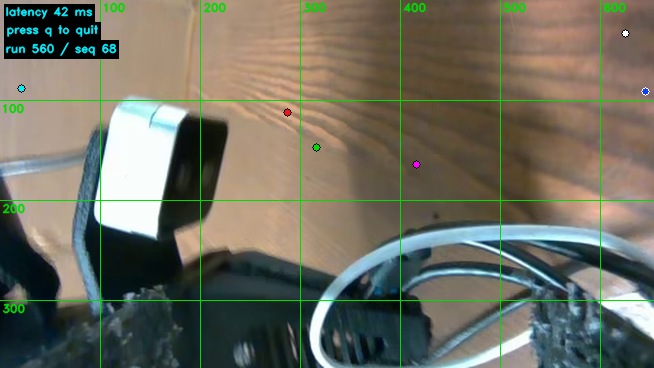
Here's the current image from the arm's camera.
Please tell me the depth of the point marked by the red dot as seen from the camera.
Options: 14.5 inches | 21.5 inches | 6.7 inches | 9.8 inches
14.5 inches
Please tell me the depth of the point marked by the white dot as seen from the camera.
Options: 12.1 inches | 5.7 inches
5.7 inches
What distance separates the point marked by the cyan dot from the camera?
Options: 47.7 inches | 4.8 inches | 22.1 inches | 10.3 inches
22.1 inches
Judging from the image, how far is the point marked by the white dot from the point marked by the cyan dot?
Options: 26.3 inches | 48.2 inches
26.3 inches
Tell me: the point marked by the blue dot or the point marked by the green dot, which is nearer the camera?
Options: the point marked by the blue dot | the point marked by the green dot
the point marked by the blue dot
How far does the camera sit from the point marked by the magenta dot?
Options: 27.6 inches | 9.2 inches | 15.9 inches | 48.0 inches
9.2 inches
